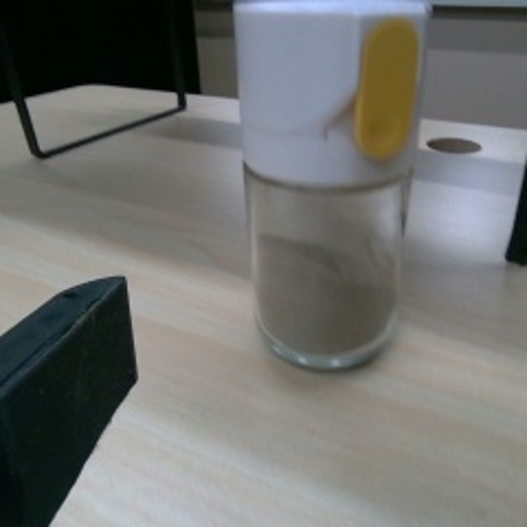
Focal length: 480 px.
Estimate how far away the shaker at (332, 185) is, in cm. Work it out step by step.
Physical span: about 6.2 cm
Endpoints: (244, 185), (409, 185)
Apparent span = 409 - 244 = 165 px
Distance = focal length * physical span / apparent span = 480 * 6.2 / 165 = 18.0 cm
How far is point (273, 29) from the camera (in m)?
0.14
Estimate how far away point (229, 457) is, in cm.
17.1
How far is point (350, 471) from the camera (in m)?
0.17
